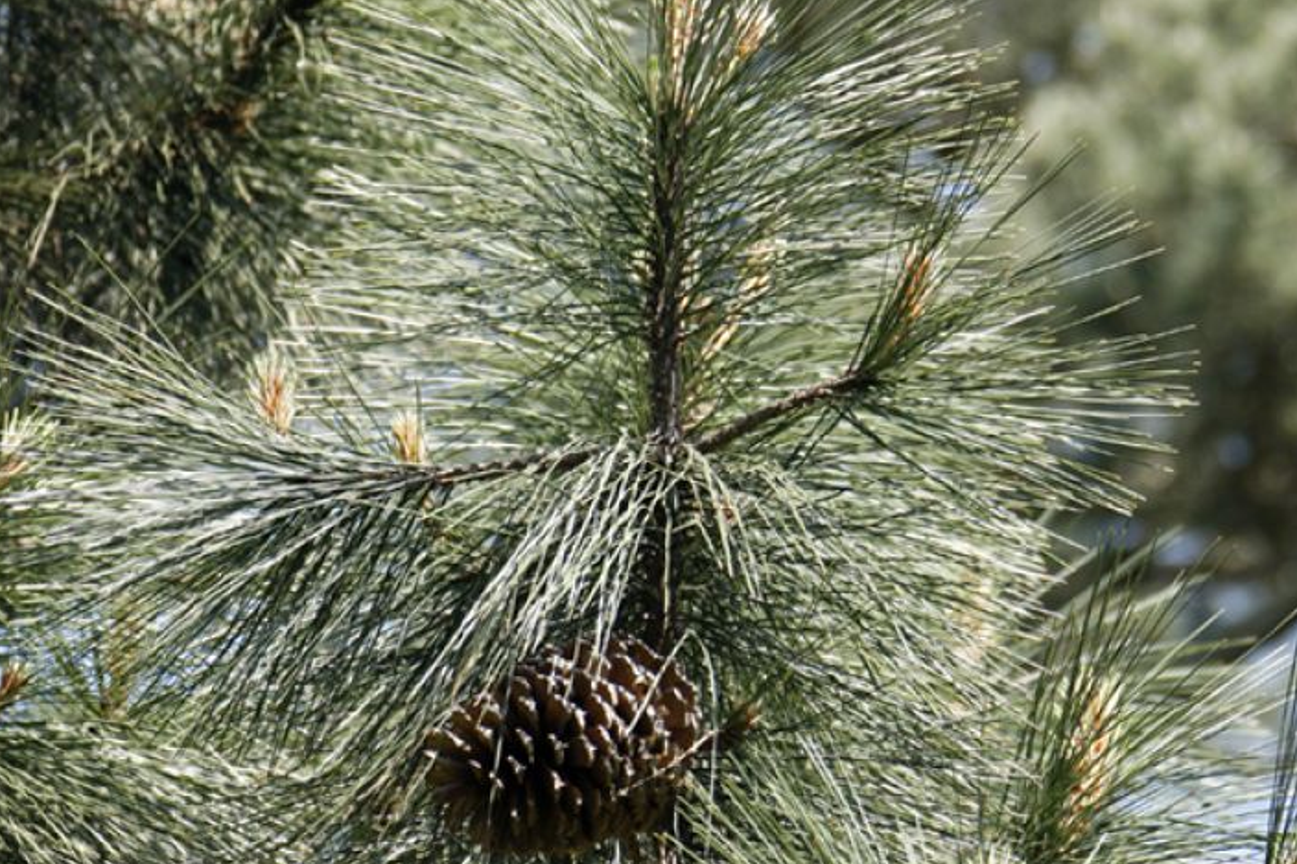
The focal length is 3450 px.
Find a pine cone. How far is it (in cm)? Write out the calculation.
Pixel: (566, 750)
Edge pixels: (439, 802), (697, 699)
Size in the image = √((697 − 439)² + (802 − 699)²) = 278 px
Real size ≈ 11.2 cm
Distance from the camera = focal length × real size ÷ size in the image = 3450 × 11.2 ÷ 278 = 139.0 cm
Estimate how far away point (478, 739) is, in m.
1.39
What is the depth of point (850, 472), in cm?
150.4
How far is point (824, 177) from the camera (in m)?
1.48
